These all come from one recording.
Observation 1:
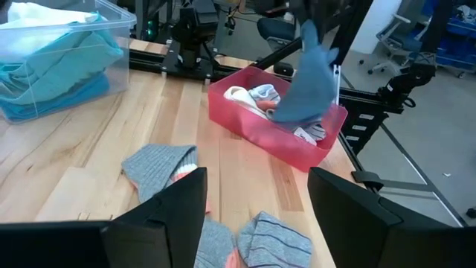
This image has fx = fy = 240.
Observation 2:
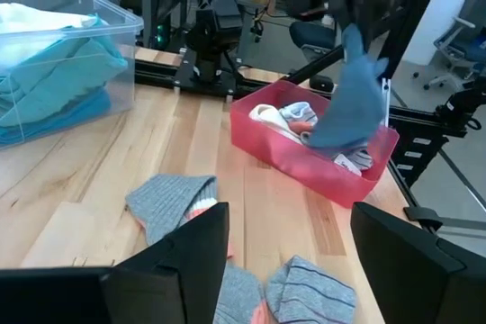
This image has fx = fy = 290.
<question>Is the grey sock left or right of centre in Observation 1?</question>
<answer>left</answer>
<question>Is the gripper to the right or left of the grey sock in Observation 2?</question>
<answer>right</answer>
